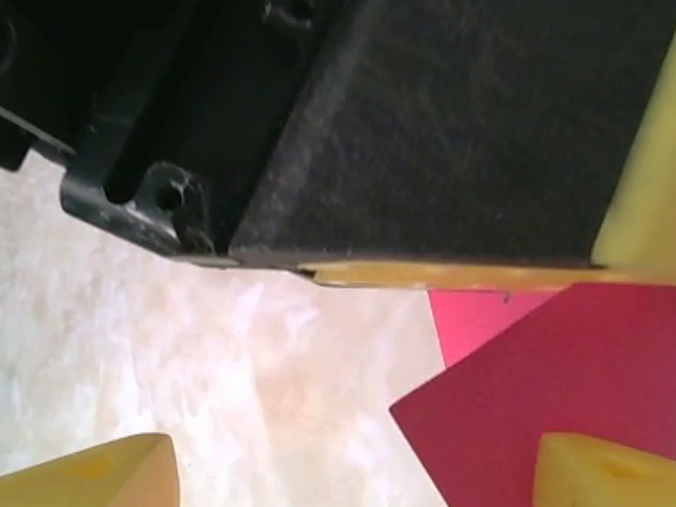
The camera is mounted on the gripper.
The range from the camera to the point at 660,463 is 3.2in.
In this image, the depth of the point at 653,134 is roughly 2.6in.
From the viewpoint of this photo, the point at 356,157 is 2.4in away.
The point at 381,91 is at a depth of 2.4in.
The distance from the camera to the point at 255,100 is 2.8in.
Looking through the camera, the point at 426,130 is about 2.4in away.
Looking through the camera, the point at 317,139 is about 2.5in away.
